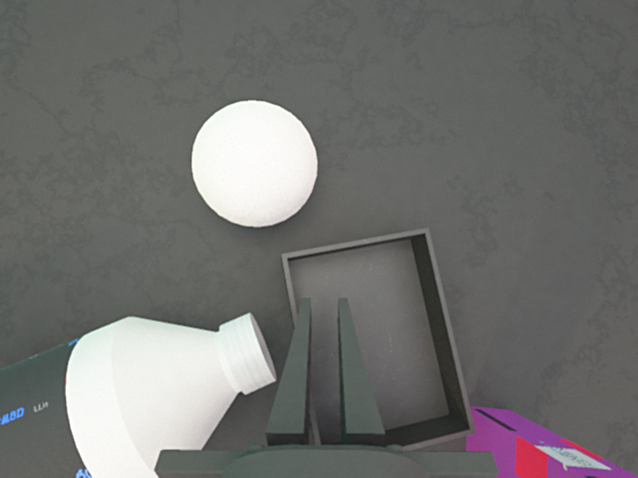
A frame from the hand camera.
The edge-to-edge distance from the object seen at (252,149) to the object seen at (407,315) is 1.4 cm.
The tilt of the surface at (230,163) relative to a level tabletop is 23°.
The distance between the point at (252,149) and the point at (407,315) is 11.7 cm.
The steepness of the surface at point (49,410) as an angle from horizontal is 22°.
